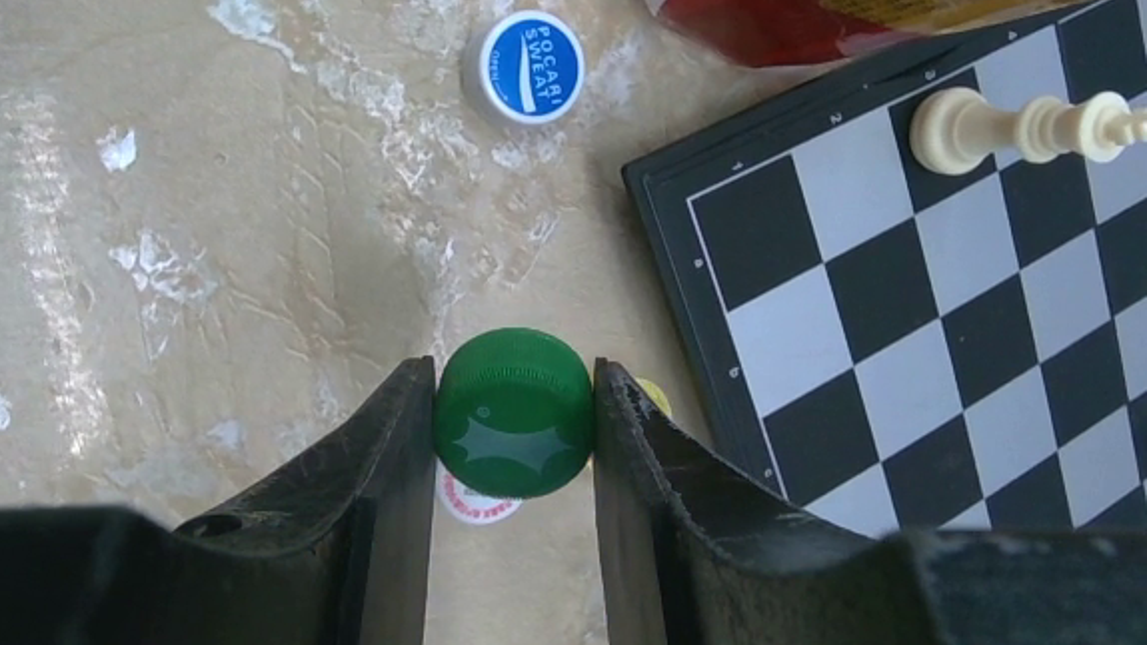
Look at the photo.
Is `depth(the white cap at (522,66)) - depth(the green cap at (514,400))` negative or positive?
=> positive
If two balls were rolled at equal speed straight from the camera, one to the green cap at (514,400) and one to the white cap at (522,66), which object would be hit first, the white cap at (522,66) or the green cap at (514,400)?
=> the green cap
